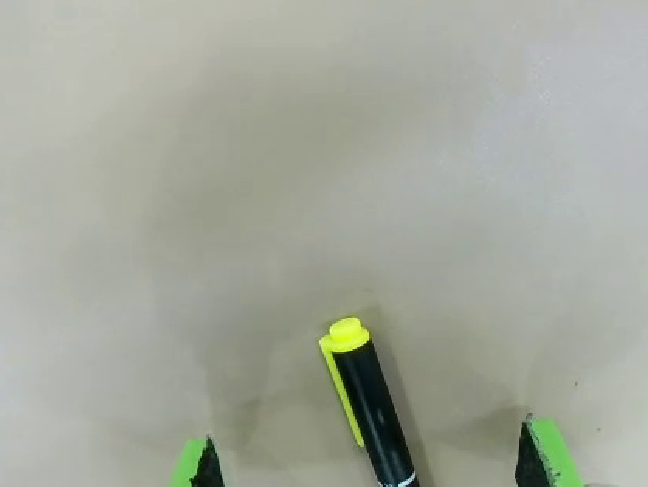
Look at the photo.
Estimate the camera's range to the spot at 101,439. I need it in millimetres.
approx. 162 mm
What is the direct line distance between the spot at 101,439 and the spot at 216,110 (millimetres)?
approx. 108 mm
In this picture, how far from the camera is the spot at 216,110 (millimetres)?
approx. 138 mm
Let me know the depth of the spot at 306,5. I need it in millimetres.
approx. 130 mm
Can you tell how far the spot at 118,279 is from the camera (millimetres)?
approx. 150 mm
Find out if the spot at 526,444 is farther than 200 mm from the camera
no
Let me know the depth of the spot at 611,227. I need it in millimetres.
approx. 133 mm
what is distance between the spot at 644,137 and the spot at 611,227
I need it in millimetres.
approx. 26 mm
